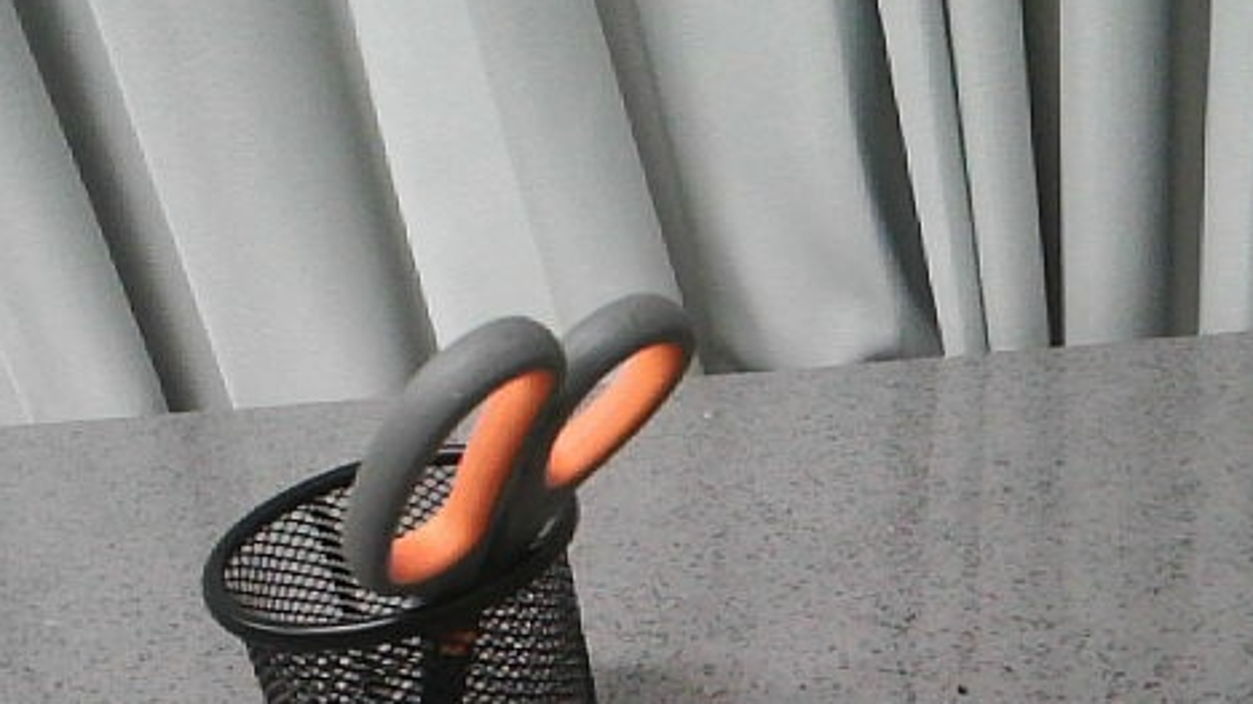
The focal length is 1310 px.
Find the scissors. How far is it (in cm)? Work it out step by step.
Position in the image: (552, 426)
Edge pixels: (360, 582), (623, 297)
Size in pixels = √((623 − 360)² + (582 − 297)²) = 388 px
True size ≈ 7.3 cm
Depth = focal length × true size ÷ size in pixels = 1310 × 7.3 ÷ 388 = 24.6 cm
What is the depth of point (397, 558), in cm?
25.8
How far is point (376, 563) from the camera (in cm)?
24.3
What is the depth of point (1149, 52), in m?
0.55
